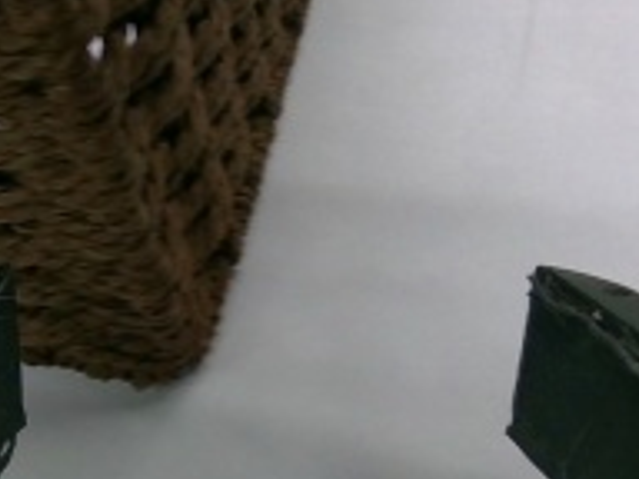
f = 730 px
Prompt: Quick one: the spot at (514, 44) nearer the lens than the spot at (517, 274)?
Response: Nope

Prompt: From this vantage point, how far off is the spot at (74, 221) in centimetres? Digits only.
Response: 10.2

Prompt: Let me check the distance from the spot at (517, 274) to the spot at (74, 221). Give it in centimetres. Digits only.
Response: 9.5

